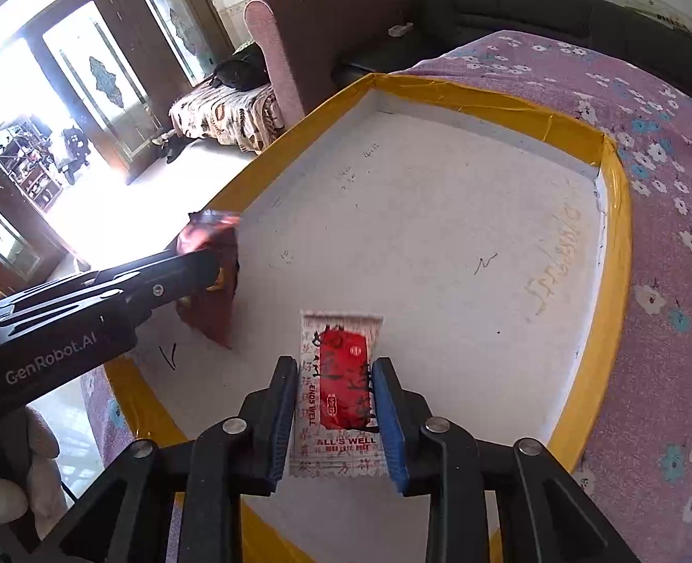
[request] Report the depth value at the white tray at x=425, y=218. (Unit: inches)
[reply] 7.6 inches
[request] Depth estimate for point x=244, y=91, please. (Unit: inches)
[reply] 61.7 inches
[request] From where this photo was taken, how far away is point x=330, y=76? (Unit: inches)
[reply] 45.5 inches
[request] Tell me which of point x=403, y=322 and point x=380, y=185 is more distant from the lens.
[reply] point x=380, y=185
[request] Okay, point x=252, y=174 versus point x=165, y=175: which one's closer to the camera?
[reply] point x=252, y=174
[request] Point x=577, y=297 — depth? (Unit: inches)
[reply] 5.6 inches
